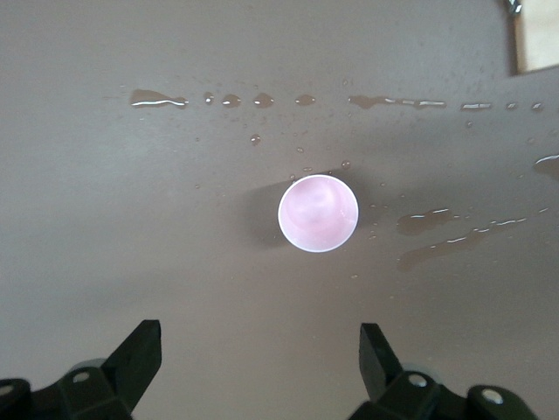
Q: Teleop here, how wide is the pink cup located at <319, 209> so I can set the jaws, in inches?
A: 3.6 in
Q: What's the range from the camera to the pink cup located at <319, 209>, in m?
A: 0.399 m
